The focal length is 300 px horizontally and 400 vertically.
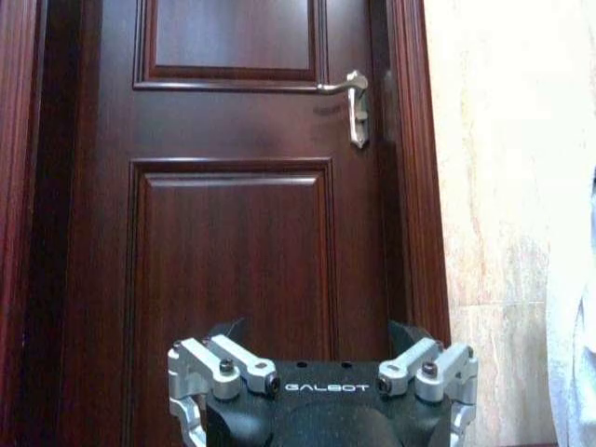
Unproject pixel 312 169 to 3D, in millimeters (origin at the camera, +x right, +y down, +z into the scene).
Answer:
(21, -95, 701)

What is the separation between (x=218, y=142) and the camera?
685mm

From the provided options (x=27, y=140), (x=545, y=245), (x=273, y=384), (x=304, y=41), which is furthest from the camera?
(x=304, y=41)

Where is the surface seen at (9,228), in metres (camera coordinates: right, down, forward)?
(-0.504, 0.007, 0.516)

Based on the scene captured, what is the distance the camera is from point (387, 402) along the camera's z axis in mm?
120

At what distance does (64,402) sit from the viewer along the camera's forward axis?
583 millimetres

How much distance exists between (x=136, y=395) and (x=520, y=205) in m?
0.841

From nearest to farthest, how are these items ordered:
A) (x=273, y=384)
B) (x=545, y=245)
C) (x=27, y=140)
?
(x=273, y=384)
(x=27, y=140)
(x=545, y=245)

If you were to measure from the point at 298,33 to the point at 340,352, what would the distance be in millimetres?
573

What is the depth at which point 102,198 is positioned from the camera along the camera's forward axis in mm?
641

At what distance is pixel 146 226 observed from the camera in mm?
645

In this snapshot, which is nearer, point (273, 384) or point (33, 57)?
point (273, 384)

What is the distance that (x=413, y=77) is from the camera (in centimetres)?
63.0

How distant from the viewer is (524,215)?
0.630 metres

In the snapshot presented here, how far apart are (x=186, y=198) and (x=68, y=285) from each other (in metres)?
0.266

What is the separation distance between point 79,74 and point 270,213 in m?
0.483

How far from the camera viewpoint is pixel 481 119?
2.135ft

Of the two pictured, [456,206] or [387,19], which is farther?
[387,19]

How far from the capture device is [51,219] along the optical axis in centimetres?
57.8

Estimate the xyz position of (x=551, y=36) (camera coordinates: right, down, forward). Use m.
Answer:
(0.571, -0.321, 0.697)

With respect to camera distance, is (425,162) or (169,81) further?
(169,81)

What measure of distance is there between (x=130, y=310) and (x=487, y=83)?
845mm

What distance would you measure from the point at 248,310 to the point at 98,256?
32.2 cm
